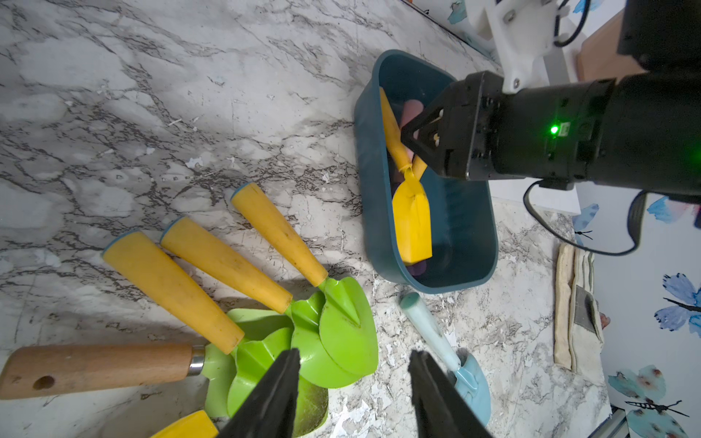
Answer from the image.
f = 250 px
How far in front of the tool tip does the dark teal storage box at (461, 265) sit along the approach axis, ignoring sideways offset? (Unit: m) 0.194m
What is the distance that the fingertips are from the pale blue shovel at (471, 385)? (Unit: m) 0.292m
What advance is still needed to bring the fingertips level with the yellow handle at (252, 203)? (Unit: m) 0.124m
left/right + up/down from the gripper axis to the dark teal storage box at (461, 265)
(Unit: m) right by 0.137m, down by 0.098m
